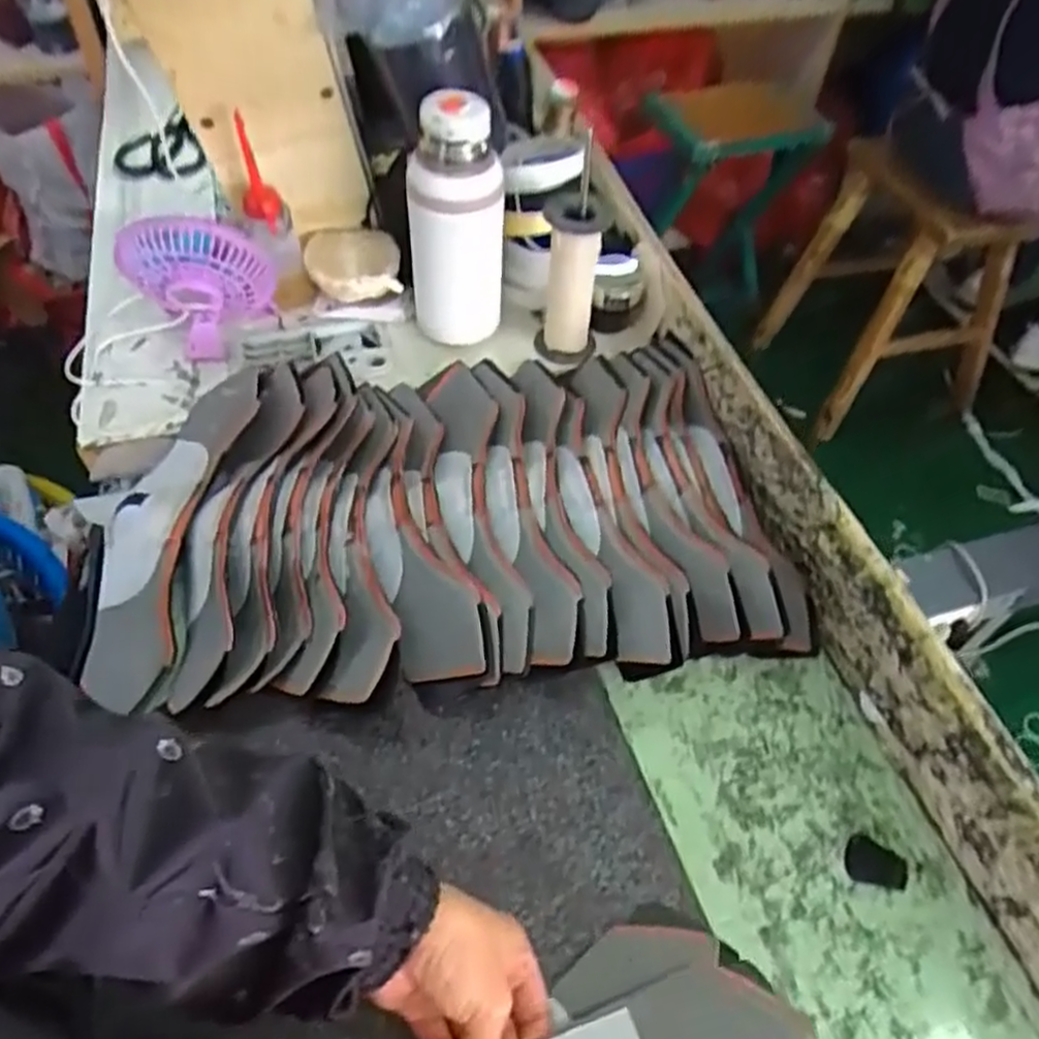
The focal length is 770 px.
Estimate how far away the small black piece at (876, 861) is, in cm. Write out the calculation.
Edge pixels: (844, 862), (907, 862)
Physical size ≈ 4.1 cm
Size in the image = 907 - 844 = 63 px
Depth = focal length × physical size / size in the image = 770 × 4.1 / 63 = 50.1 cm
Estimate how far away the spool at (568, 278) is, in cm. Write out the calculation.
Edge pixels: (578, 192), (568, 364)
Physical size ≈ 15.7 cm
Size in the image = √((578 - 568)² + (364 - 192)²) = 172 px
Depth = focal length × physical size / size in the image = 770 × 15.7 / 172 = 70.3 cm
